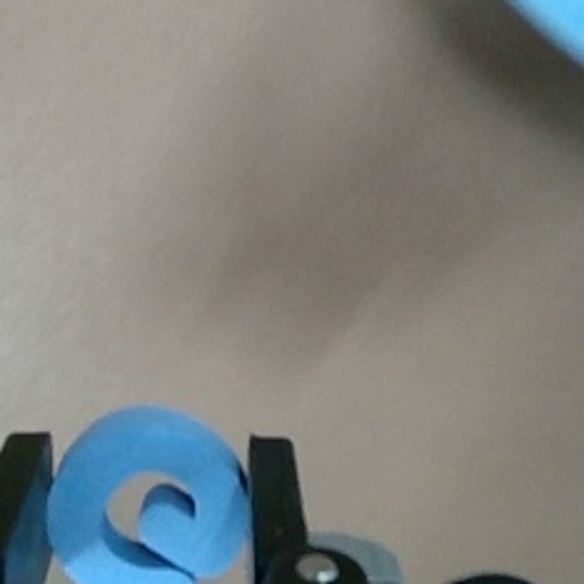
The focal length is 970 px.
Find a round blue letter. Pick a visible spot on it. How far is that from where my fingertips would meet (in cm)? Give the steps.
Where the fingertips would meet: pixel (146, 518), depth ≈ 16.4 cm
Round blue letter: pixel (146, 512), depth ≈ 15.0 cm
Ahead = object depth - fingertip depth = 15.0 - 16.4 = -1.4 cm
Right of the fingertips ≈ 0.1 cm
Down from the fingertips ≈ -0.6 cm
Distance = sqrt(ahead^2 + right^2 + down^2) = sqrt((-1.4)^2 + 0.1^2 + (-0.6)^2) = 1.5 cm
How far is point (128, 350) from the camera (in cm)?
22.7
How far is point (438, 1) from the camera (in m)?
0.215
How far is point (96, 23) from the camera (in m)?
0.220
